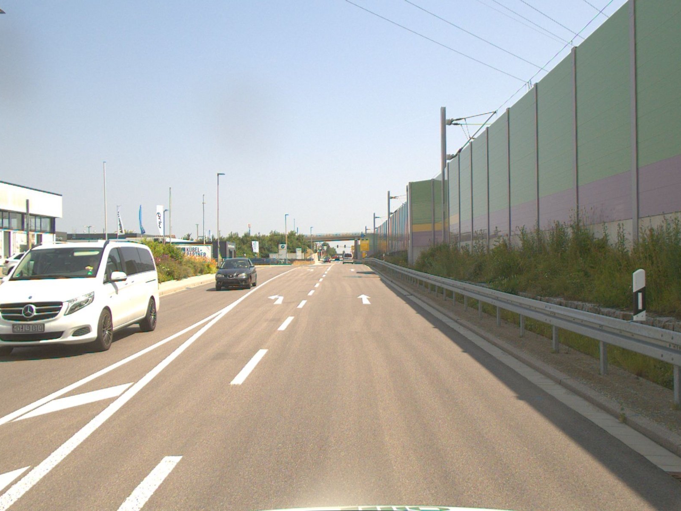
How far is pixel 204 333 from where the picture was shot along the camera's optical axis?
567 inches

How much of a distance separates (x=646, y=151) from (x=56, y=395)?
11.9 m

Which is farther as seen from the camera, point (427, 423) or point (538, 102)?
point (538, 102)

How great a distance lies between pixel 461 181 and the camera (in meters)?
36.3

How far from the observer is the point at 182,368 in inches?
380

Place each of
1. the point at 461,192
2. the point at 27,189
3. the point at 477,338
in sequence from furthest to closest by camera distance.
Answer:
the point at 27,189 → the point at 461,192 → the point at 477,338

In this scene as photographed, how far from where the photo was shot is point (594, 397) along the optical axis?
7.49 meters

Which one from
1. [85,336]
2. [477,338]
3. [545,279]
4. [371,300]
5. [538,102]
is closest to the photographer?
[85,336]

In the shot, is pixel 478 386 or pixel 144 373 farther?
pixel 144 373

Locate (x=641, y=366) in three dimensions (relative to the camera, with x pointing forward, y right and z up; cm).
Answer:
(919, 406, -142)

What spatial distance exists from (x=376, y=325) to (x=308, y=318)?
88.2 inches

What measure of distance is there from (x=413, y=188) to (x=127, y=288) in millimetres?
39103

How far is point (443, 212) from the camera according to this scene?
44048 millimetres

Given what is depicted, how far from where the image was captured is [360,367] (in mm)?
9602

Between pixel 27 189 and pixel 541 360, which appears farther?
pixel 27 189

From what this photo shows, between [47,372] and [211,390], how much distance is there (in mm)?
3376

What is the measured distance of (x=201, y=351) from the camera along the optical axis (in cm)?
1145

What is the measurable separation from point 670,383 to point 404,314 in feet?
33.7

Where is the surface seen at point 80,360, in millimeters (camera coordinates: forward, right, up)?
(11065, -4136, -1587)

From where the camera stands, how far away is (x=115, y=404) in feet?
25.3

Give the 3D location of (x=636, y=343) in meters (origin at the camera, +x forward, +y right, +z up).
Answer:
(7.57, 3.29, -0.93)

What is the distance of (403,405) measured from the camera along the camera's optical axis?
281 inches

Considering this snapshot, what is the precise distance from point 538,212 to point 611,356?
12.4 meters
